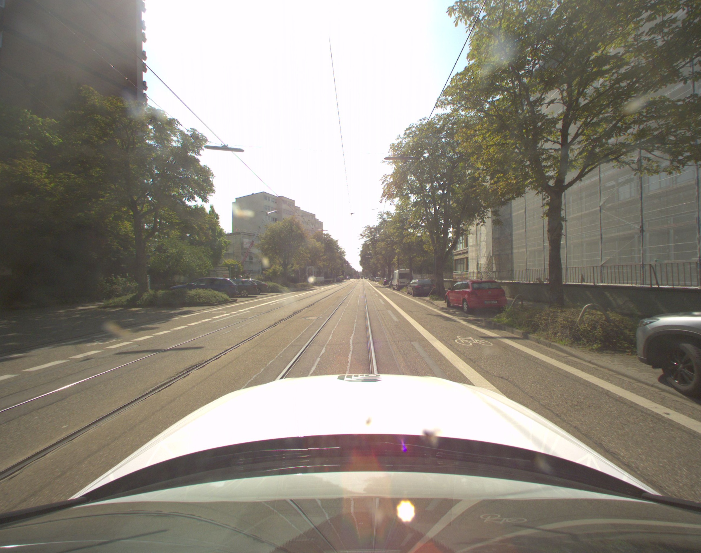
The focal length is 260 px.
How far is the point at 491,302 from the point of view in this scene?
10705 mm

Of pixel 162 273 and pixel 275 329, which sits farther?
pixel 162 273

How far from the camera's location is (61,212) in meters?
11.9

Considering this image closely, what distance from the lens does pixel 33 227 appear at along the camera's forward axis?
42.9 ft

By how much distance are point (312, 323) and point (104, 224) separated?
13.7 meters

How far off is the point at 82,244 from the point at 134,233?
3027 millimetres

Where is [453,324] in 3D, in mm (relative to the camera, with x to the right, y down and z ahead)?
(3181, 1583, 8495)

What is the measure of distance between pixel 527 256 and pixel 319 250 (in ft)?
127

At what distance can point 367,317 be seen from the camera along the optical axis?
9760mm

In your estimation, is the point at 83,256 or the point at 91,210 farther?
the point at 83,256

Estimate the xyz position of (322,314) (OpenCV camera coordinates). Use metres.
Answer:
(-1.34, 1.60, 10.75)

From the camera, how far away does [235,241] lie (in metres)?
57.0

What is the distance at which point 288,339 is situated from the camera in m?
6.35

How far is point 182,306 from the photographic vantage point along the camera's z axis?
14.3 m

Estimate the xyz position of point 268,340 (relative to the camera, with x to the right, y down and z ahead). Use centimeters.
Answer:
(-212, 158, 637)

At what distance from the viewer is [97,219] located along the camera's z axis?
44.6ft

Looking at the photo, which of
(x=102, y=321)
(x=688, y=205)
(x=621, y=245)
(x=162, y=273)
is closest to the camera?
(x=102, y=321)

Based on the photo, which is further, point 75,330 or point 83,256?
point 83,256

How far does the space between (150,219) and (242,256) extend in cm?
4459

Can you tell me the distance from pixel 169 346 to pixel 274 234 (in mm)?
33941

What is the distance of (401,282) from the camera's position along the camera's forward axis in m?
30.6

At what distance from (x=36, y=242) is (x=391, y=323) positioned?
1789 centimetres

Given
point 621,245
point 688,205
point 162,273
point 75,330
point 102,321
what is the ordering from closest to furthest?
1. point 75,330
2. point 102,321
3. point 688,205
4. point 621,245
5. point 162,273
